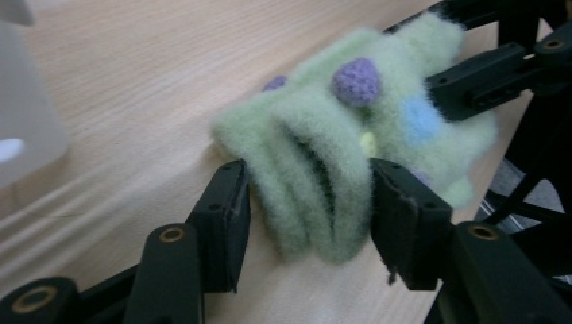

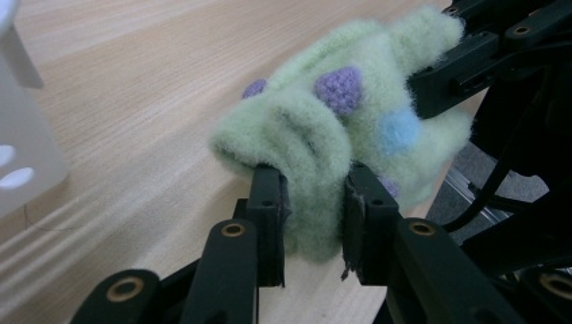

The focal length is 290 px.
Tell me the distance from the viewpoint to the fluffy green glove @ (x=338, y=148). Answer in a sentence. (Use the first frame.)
The z-distance from the camera to the fluffy green glove @ (x=338, y=148) is 8.6 centimeters.
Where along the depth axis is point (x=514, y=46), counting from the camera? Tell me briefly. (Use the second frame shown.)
From the lens, point (x=514, y=46) is about 12.9 centimeters away.
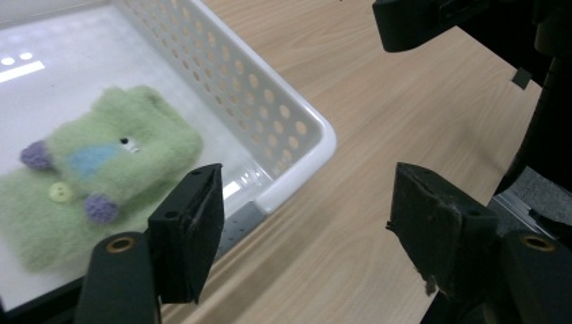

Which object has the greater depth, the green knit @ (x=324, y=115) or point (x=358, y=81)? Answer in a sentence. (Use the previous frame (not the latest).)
Depth comparison of the green knit @ (x=324, y=115) and point (x=358, y=81): the farther is point (x=358, y=81).
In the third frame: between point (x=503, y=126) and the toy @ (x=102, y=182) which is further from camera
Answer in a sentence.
Seen from the camera, of point (x=503, y=126) and the toy @ (x=102, y=182) the further one is point (x=503, y=126).
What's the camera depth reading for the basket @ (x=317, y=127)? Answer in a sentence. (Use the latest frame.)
The picture puts the basket @ (x=317, y=127) at a depth of 16.8 centimeters.
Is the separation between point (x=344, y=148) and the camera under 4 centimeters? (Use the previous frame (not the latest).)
No.
